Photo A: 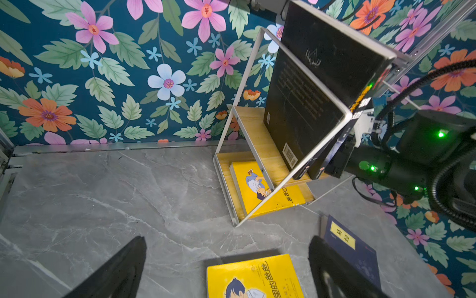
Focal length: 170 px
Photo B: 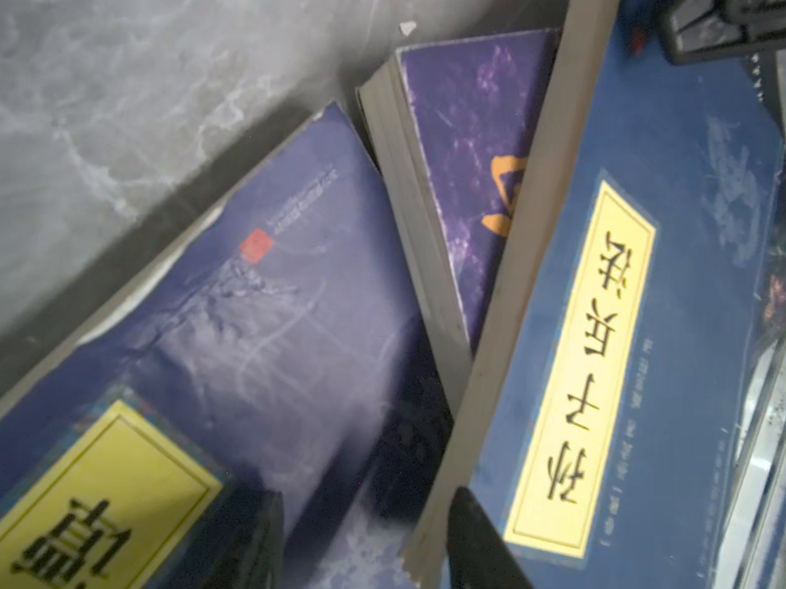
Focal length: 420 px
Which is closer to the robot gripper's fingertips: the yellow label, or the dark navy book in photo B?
The dark navy book.
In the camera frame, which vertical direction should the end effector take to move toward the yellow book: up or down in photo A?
Down.
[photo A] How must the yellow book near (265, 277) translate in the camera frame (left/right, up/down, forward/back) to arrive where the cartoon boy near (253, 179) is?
Left 1.0 cm; up 18.7 cm; forward 11.0 cm.
